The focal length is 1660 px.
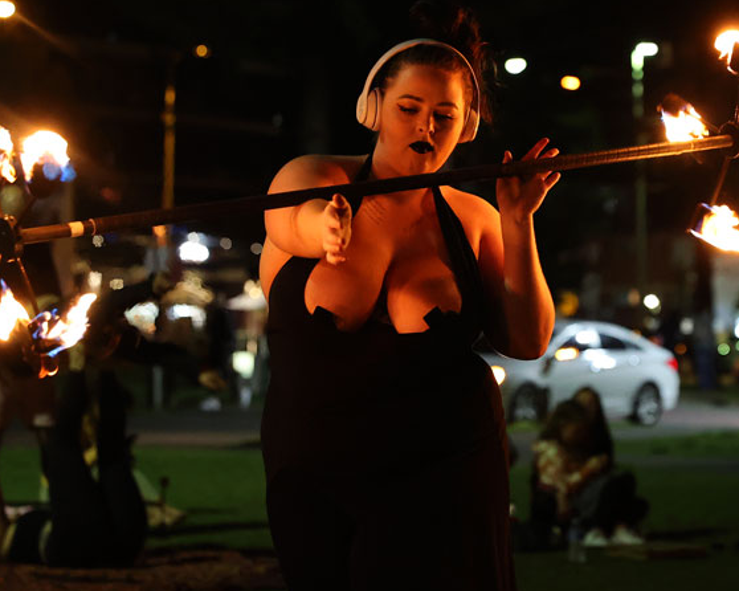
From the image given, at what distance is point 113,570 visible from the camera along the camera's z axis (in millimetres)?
9467

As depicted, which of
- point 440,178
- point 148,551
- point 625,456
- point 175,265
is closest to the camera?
point 440,178

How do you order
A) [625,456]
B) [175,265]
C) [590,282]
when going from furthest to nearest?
[590,282] > [175,265] > [625,456]

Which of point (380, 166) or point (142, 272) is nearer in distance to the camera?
point (380, 166)

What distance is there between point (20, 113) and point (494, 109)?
16966mm

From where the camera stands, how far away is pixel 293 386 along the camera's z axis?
3521 millimetres

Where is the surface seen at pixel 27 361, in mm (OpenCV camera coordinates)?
(-751, 144, 3662)

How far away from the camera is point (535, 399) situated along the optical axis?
2475 cm

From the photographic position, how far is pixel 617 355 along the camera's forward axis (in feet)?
85.1

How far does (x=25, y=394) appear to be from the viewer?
31.1 feet

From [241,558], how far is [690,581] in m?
2.72

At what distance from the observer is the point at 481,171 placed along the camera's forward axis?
3.35 meters

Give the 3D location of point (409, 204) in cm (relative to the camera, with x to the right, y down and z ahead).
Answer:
(9, -20, 360)

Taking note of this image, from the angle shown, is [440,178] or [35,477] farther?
[35,477]

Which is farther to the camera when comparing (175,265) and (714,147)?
(175,265)

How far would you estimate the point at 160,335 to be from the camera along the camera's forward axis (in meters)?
11.1

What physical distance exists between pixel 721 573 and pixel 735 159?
22.6ft

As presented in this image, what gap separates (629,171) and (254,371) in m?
17.1

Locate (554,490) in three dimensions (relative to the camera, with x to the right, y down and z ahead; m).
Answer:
(1.29, 1.37, 11.58)

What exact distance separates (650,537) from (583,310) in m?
47.3

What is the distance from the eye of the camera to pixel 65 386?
9296mm

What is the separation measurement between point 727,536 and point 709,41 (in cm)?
830

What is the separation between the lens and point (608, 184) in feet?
148
